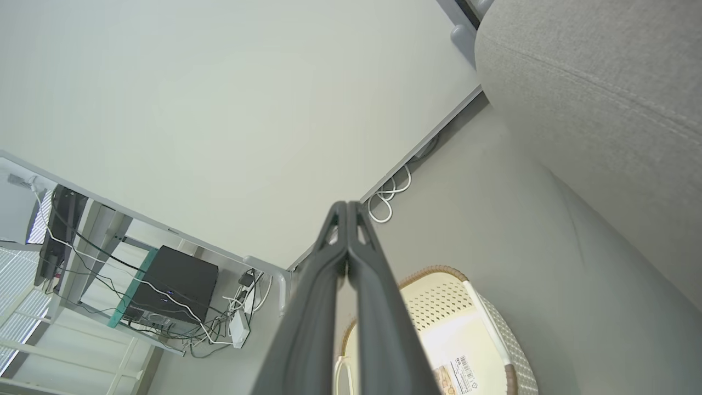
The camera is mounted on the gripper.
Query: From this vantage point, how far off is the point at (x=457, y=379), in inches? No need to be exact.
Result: around 18 inches
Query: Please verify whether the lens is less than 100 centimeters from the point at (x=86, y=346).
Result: nope
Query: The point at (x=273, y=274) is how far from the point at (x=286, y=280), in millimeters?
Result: around 54 millimeters
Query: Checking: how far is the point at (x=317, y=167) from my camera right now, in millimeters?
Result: around 801 millimeters
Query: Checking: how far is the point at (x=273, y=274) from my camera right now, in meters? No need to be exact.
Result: around 1.04 meters
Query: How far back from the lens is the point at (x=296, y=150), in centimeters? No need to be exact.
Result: around 76 centimeters
